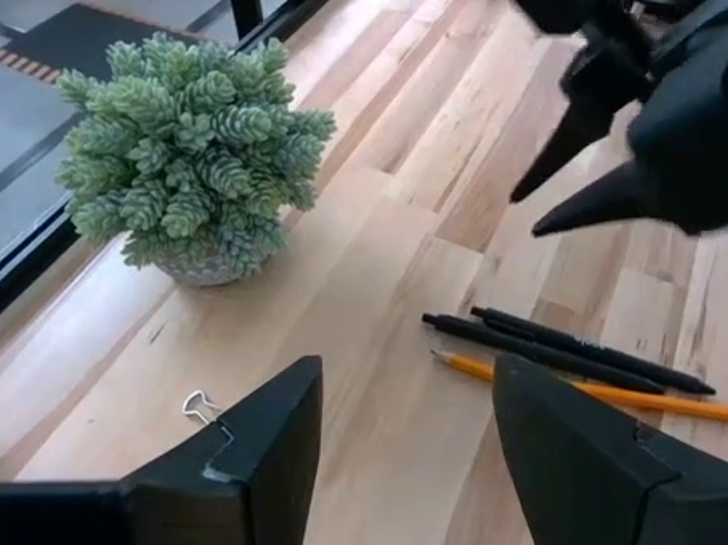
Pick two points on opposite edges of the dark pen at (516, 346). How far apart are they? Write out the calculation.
Physical size ~ 14.4 cm
Edges: (424, 315), (660, 394)
Apparent size = sqrt((660 - 424)**2 + (394 - 315)**2) = 249 px
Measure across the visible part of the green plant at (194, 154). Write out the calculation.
Physical size ~ 13.6 cm
Edges: (69, 147), (320, 161)
Apparent size = sqrt((320 - 69)**2 + (161 - 147)**2) = 251 px
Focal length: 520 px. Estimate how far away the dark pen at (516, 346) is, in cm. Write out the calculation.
Distance = focal length * physical size / apparent size = 520 * 14.4 / 249 = 30.1 cm
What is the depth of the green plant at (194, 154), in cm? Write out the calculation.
Distance = focal length * physical size / apparent size = 520 * 13.6 / 251 = 28.2 cm
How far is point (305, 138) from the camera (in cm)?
28.3
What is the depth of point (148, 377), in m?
0.316
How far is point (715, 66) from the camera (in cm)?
17.4
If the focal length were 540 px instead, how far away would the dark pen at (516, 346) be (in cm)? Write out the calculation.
Distance = focal length * physical size / apparent size = 540 * 14.4 / 249 = 31.2 cm
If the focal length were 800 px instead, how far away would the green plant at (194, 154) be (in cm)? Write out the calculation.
Distance = focal length * physical size / apparent size = 800 * 13.6 / 251 = 43.3 cm
